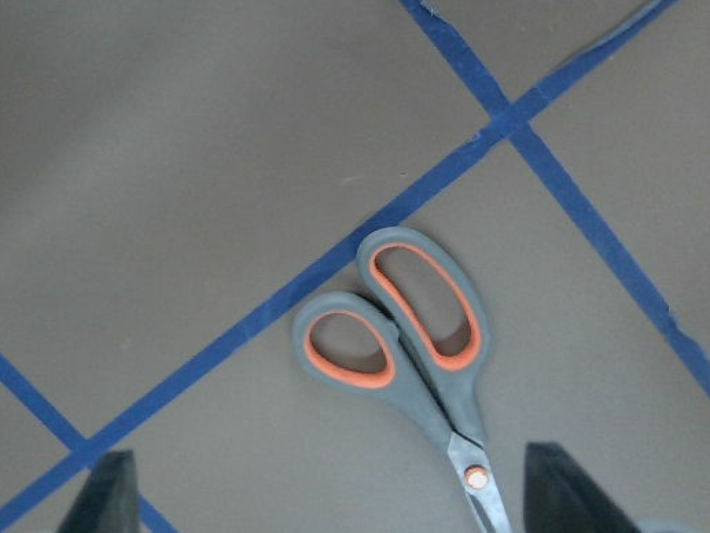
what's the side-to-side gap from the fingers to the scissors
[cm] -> Right: 5.2 centimeters
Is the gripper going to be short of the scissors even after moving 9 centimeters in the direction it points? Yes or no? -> Yes
